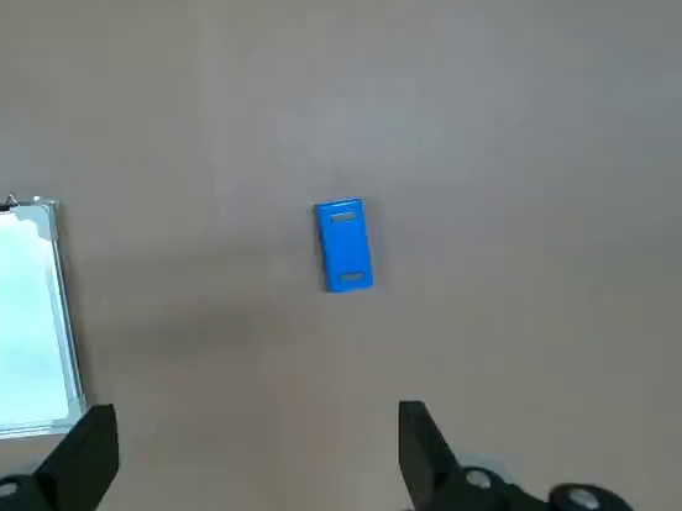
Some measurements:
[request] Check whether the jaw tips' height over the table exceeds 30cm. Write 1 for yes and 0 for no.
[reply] 1
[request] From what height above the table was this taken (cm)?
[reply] 59.5
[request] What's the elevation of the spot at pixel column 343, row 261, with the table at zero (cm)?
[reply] 2.8
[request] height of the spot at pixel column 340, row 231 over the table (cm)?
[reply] 3.1
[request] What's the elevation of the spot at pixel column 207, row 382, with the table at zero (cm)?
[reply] 0.0
